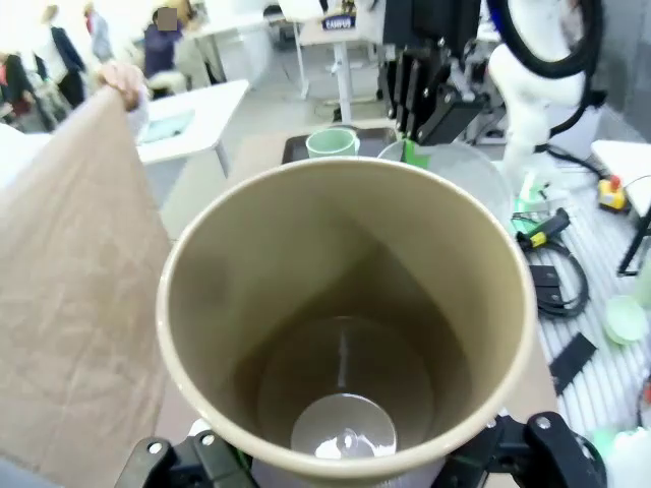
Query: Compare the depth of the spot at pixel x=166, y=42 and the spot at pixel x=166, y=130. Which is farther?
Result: I'd go with the spot at pixel x=166, y=42.
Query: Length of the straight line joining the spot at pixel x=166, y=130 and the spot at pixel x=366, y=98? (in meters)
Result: I get 2.53 meters.
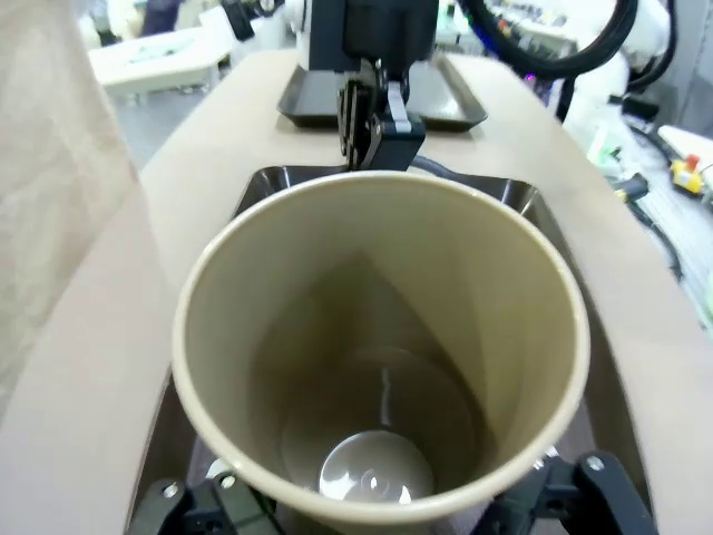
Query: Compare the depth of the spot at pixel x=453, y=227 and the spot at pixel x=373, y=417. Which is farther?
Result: I'd go with the spot at pixel x=373, y=417.
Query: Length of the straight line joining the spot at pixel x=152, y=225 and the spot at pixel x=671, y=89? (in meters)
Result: I get 4.39 meters.
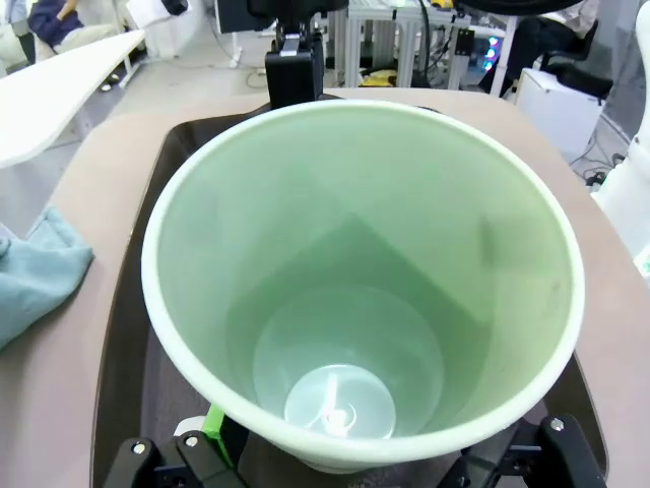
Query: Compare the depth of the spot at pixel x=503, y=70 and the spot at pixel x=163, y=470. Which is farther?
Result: I'd go with the spot at pixel x=503, y=70.
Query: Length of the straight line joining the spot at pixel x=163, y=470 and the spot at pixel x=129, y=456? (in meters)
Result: I get 0.01 meters.
